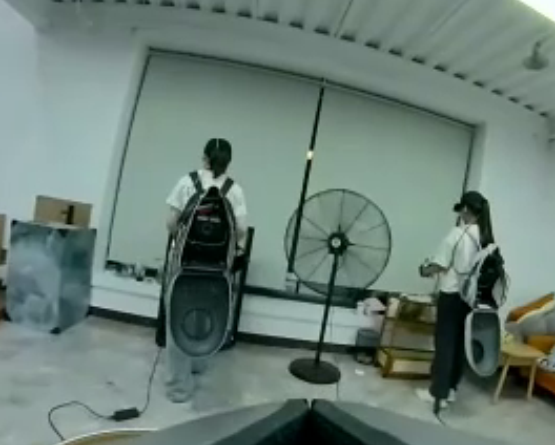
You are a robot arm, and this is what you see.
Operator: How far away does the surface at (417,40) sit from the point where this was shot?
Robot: 8.5 feet
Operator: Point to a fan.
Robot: (341,242)
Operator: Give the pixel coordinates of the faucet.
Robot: I can't spot any faucet.
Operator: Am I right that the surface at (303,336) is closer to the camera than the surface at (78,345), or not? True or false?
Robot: False
